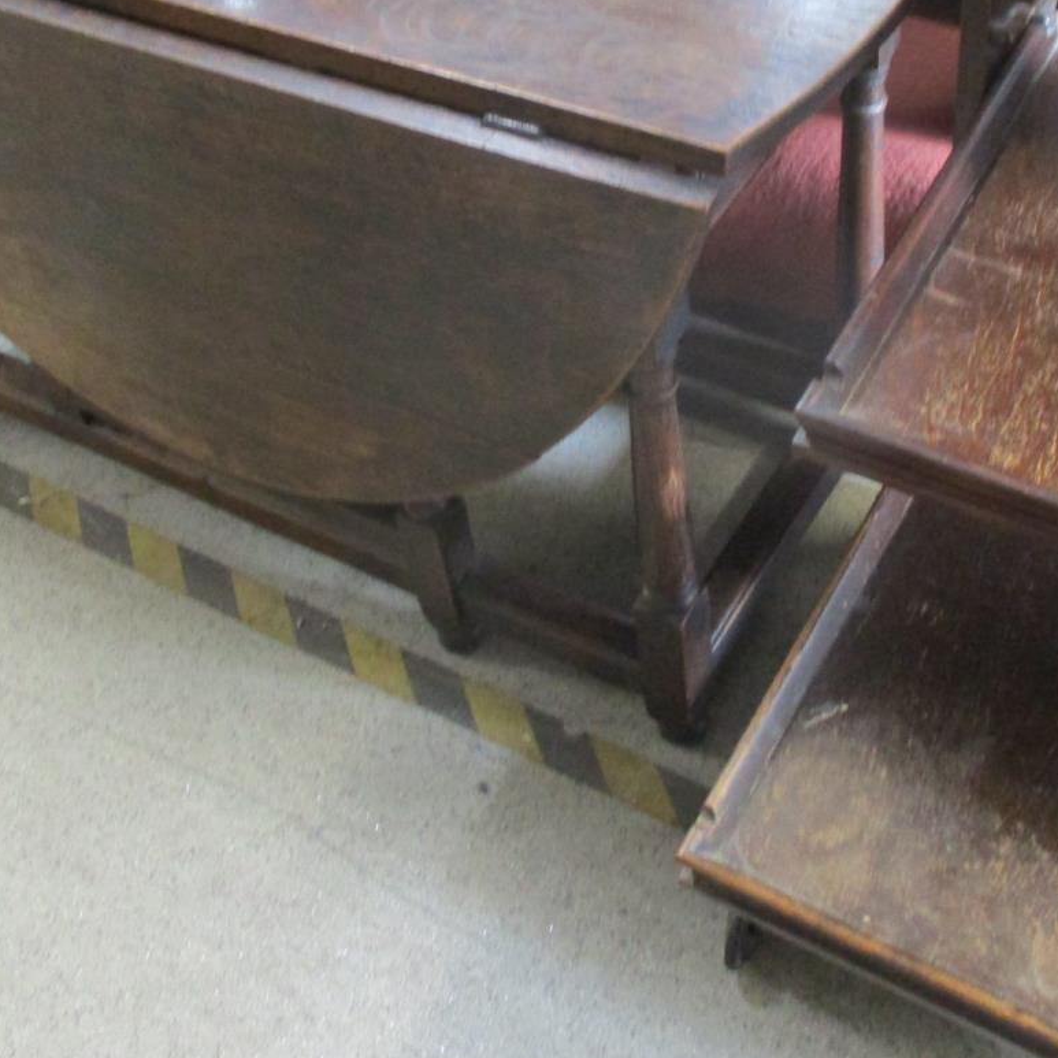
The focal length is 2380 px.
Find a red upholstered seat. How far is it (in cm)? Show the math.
Location: (802, 203)
Endpoints: (724, 318), (958, 39)
Size in pixels = √((958 − 724)² + (318 − 39)²) = 364 px
Real size ≈ 35.5 cm
Distance = focal length × real size ÷ size in pixels = 2380 × 35.5 ÷ 364 = 232.1 cm
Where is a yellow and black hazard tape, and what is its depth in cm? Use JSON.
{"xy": [238, 596], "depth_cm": 246.8}
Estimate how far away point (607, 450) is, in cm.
256.1
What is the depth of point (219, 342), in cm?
207.9
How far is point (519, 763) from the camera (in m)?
2.28
